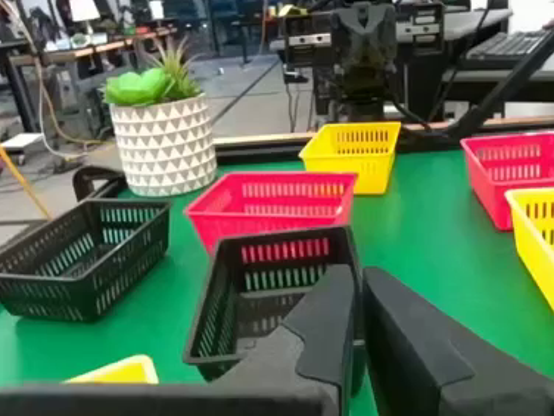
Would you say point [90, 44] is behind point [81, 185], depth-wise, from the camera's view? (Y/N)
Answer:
Y
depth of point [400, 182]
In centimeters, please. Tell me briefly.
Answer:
Roughly 62.2 cm from the viewpoint.
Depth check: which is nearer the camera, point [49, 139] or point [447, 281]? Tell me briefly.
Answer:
Point [447, 281] is nearer.
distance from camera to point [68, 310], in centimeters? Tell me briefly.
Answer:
40.4 cm, roughly.
